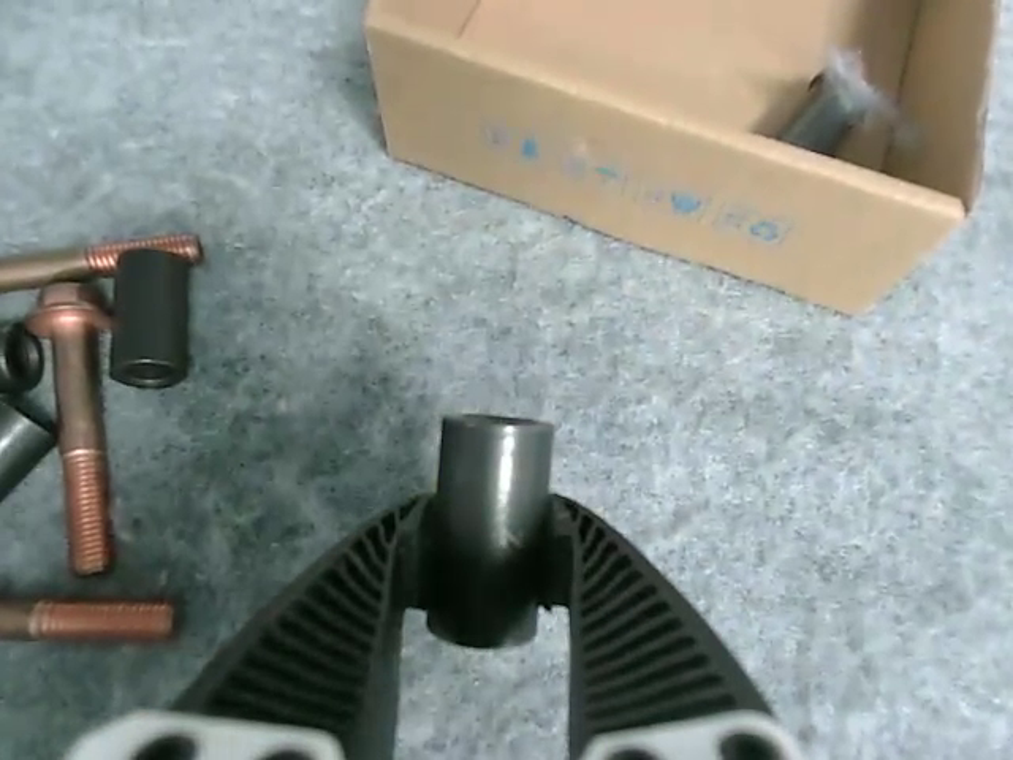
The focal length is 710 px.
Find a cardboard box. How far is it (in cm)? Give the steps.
Pixel: (665, 181)
Edge pixels: (391, 156), (982, 156)
Apparent size = 982 - 391 = 591 px
Real size ≈ 15.8 cm
Distance = focal length × real size / apparent size = 710 × 15.8 / 591 = 19.0 cm
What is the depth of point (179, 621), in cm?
16.6
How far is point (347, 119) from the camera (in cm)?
22.7
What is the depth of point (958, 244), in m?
0.22
